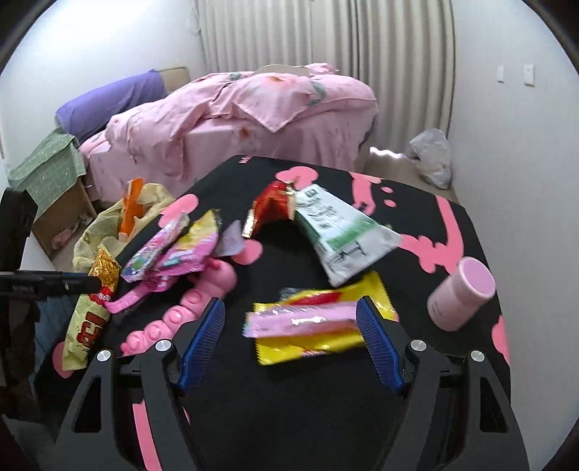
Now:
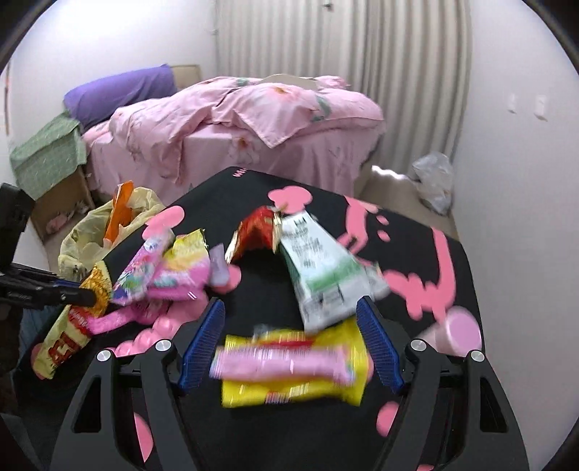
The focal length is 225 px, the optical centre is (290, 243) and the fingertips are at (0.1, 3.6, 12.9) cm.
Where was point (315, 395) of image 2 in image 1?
[347, 347]
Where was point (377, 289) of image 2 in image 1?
[394, 243]
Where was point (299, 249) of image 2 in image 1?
[315, 215]
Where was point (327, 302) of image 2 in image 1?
[348, 256]
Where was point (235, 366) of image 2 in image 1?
[268, 326]
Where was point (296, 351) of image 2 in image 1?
[325, 307]
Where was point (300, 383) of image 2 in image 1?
[333, 335]
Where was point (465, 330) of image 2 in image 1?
[479, 275]
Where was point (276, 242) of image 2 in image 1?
[292, 211]
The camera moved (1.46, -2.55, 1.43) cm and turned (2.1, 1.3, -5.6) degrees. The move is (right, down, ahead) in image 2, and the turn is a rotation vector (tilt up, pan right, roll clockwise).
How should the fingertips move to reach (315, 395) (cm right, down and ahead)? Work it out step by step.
In image 1: (347, 347)
Lens distortion: too large to triangulate
Depth ≈ 14.8 cm
Right of the camera ≈ 2.0 cm
Down from the camera ≈ 12.1 cm
Offset = (right, down, depth) - fingertips = (2.0, 12.1, 14.8) - (0.1, 3.6, 12.9) = (1.9, 8.5, 1.9) cm
Would closing now pinch that exact spot? no
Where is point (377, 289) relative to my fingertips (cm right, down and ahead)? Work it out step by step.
In image 1: (394, 243)
Lens distortion: too large to triangulate
Depth ≈ 18.6 cm
Right of the camera ≈ 7.8 cm
Down from the camera ≈ 4.1 cm
Offset = (right, down, depth) - fingertips = (7.8, 4.1, 18.6) - (0.1, 3.6, 12.9) = (7.7, 0.5, 5.7) cm
Would closing now pinch that exact spot? no
